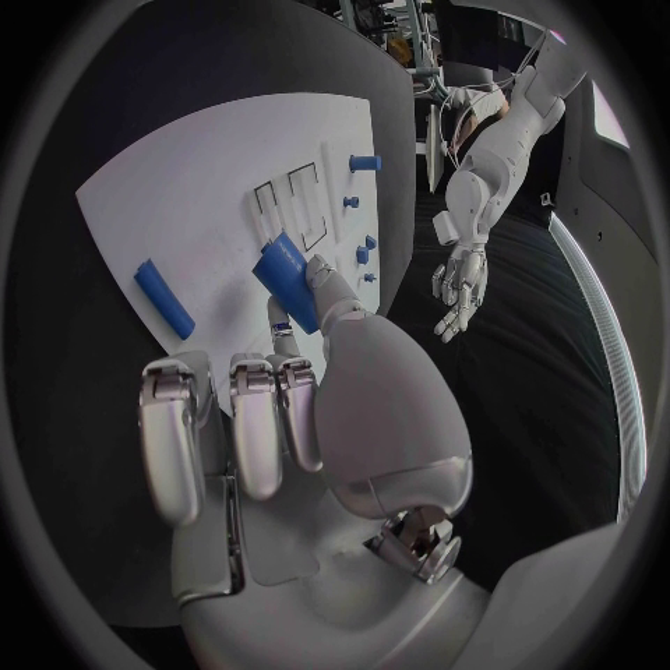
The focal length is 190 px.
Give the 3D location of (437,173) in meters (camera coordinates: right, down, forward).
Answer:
(1.001, -1.202, 1.331)

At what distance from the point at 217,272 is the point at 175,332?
5.1cm

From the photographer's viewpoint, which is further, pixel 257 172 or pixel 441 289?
pixel 441 289

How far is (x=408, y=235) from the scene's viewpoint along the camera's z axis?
0.636 metres

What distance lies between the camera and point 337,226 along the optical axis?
246mm

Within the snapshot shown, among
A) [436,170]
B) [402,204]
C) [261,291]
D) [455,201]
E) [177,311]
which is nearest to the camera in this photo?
[177,311]

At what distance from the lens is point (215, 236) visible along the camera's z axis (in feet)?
0.406

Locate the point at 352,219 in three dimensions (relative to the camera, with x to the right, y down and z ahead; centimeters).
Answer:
(3.5, -14.4, 27.1)

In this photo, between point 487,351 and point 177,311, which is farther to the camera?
point 487,351

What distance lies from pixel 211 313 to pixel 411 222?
0.724 m

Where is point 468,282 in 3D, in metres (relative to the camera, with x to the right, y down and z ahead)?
(0.241, -0.072, 0.270)

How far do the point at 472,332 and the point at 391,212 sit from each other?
746 millimetres

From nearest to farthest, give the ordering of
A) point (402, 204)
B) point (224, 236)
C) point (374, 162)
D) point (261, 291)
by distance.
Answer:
1. point (224, 236)
2. point (261, 291)
3. point (374, 162)
4. point (402, 204)

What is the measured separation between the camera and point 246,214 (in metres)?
0.140

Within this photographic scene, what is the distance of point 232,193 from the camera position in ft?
0.407

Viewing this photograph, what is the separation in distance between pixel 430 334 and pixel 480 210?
27.70 inches

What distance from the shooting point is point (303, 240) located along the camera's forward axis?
198 millimetres

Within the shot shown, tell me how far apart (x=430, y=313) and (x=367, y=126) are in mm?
895

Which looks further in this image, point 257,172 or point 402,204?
point 402,204

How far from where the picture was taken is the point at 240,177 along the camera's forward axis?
0.125 metres

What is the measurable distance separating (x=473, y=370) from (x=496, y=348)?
0.675 feet

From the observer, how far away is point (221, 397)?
0.158 meters

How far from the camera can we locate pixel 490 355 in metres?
0.733
